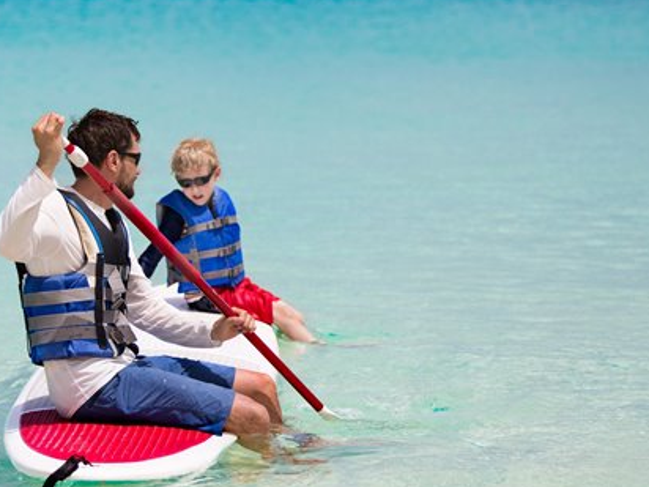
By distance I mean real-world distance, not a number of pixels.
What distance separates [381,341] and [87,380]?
3.81 meters

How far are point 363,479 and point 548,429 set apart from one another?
3.86 feet

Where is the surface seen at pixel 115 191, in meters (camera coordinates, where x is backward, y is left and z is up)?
(-8.52, 0.62, 0.15)

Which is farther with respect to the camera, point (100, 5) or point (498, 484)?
point (100, 5)

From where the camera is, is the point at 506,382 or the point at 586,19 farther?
the point at 586,19

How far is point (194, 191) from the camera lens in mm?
11599

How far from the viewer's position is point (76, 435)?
341 inches

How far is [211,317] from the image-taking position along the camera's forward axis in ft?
32.3

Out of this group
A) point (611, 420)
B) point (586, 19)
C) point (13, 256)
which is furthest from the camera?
point (586, 19)

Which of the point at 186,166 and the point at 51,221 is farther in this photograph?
the point at 186,166

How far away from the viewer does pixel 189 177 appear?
1154cm

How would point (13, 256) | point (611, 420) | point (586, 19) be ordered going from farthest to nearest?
point (586, 19)
point (611, 420)
point (13, 256)

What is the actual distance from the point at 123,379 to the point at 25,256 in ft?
2.16

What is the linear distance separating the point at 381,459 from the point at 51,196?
1820 millimetres

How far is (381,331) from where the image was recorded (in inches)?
496

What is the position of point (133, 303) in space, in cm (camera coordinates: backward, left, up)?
(-917, 61, -19)

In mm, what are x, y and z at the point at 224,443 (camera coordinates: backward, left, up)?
(-8822, 308, -616)

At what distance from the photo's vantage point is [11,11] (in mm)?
40365

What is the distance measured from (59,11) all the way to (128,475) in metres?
32.8

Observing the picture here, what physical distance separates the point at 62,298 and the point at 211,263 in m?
3.45

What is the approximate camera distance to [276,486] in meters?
9.01

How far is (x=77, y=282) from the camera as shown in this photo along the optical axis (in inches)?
331

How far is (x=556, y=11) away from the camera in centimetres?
4223
